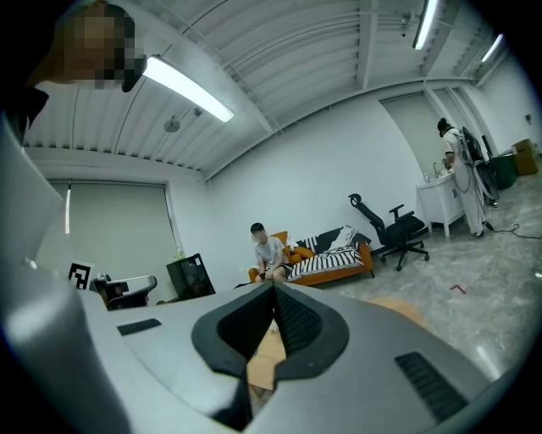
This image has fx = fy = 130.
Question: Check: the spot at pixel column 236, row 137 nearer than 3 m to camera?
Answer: yes

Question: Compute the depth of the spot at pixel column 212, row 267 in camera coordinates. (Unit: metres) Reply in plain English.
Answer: Somewhere near 2.27 m.

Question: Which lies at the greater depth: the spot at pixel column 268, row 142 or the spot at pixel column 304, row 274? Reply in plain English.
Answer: The spot at pixel column 268, row 142 is farther.

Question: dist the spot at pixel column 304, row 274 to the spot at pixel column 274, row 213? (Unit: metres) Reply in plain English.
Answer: I'd say 1.22 m.

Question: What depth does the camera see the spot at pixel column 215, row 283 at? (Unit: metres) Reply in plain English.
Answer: It's about 2.19 m away.

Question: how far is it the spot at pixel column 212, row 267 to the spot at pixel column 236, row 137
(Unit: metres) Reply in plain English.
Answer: roughly 2.56 m

